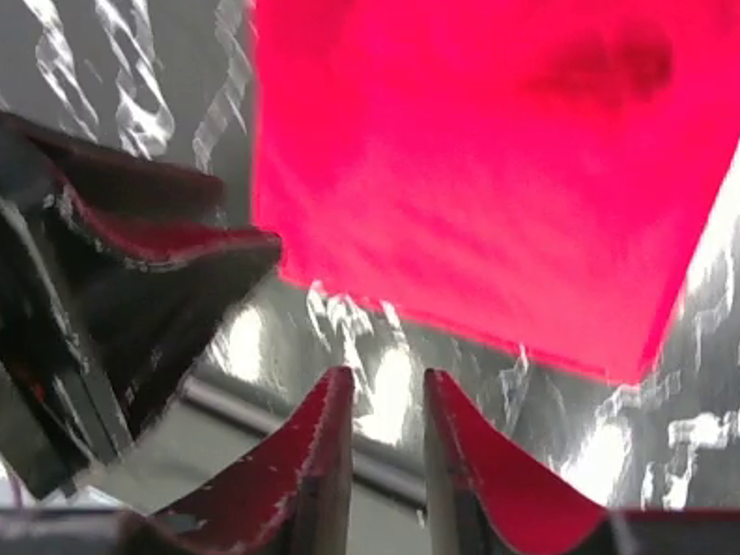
From the camera, pixel 326,288 is more distant than pixel 595,539 by 30.1 centimeters.
The camera sees pixel 352,154 at a depth of 29.4 centimeters.
Of pixel 357,58 and pixel 213,469, the one with the larger depth is pixel 213,469.
From pixel 514,213 to pixel 213,469 it is 27.5 centimeters.
Seen from the camera, pixel 514,213 lies at a depth of 27.1 centimeters.
The estimated depth of pixel 206,288 from the camera is 21.3 centimeters.
